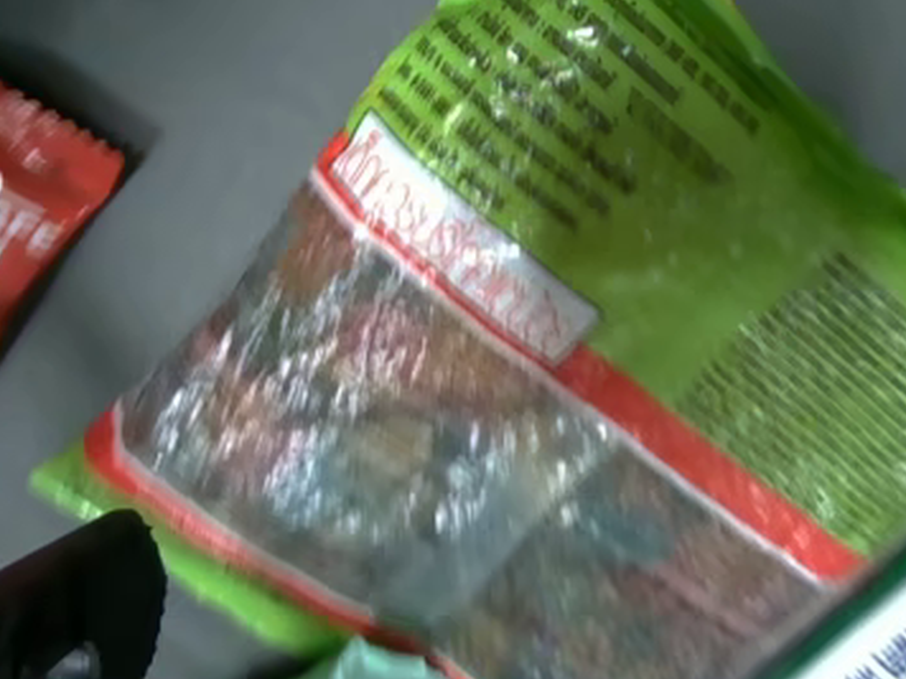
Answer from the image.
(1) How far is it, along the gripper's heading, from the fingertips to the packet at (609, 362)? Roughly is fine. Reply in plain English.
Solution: The gripper's remaining advance to be level with the packet at (609, 362) is 2 inches.
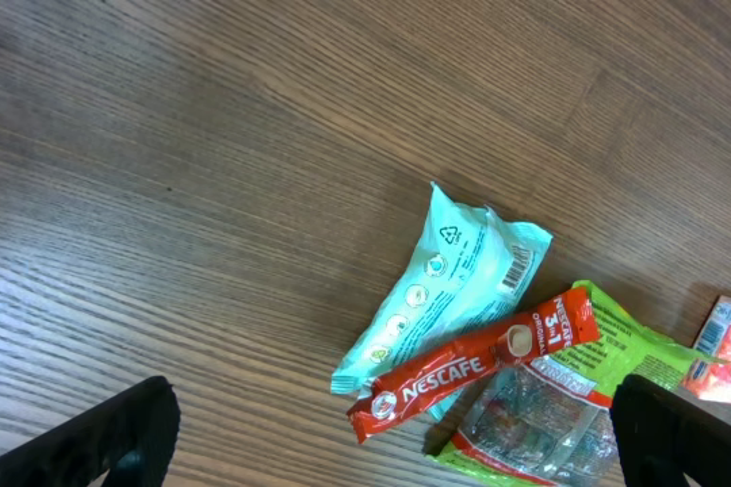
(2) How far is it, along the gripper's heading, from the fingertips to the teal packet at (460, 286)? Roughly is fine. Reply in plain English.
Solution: The gripper's remaining advance to be level with the teal packet at (460, 286) is 5 inches.
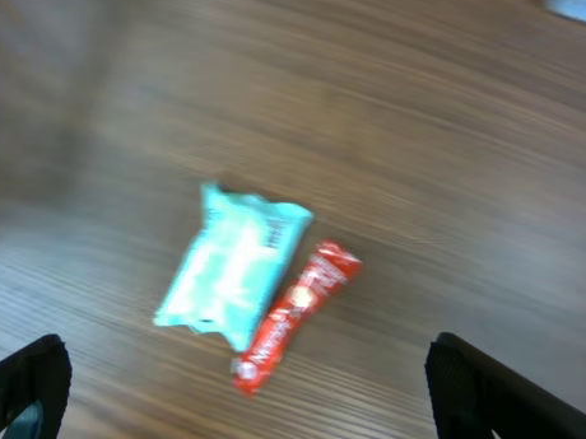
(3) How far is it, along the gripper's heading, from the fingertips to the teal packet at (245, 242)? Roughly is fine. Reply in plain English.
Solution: The gripper's remaining advance to be level with the teal packet at (245, 242) is 8 inches.
